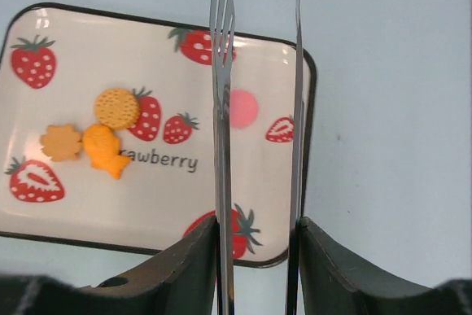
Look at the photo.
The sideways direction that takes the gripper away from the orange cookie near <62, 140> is right.
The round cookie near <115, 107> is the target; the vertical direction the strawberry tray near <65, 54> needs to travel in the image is down.
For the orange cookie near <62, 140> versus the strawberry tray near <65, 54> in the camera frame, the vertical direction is down.
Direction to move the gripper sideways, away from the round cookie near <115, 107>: right.
